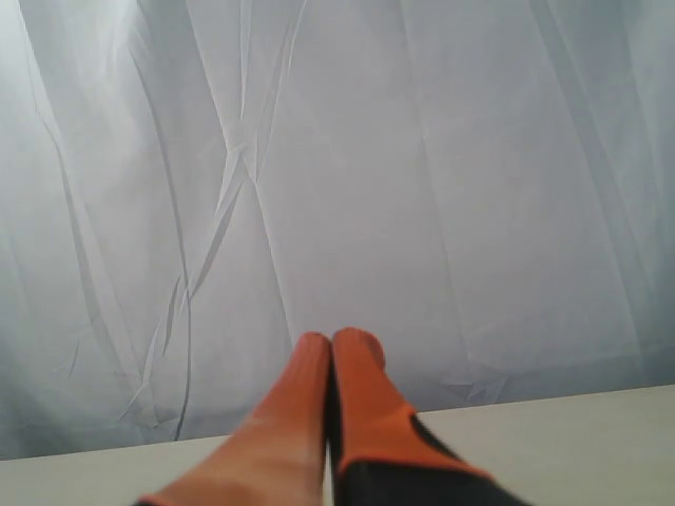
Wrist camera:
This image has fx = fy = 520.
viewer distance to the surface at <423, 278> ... 73 centimeters
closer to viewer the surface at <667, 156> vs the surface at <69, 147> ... the surface at <667, 156>
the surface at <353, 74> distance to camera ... 69 centimeters
